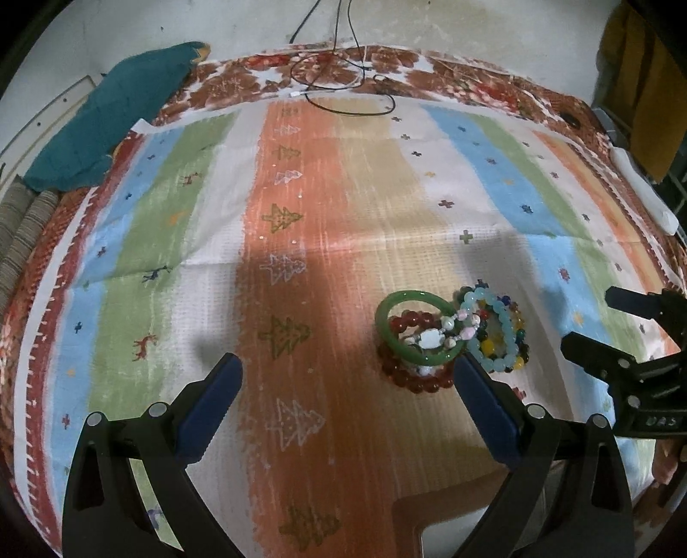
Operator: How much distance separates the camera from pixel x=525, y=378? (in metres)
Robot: 0.191
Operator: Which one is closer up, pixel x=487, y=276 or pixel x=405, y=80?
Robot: pixel x=487, y=276
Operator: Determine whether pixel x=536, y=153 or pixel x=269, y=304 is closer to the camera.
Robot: pixel x=269, y=304
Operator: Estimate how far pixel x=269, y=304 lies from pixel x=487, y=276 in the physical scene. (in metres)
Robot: 0.213
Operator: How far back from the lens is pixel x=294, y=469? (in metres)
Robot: 0.147
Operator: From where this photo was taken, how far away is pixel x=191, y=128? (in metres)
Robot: 0.395
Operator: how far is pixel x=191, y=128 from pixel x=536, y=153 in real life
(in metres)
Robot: 0.736
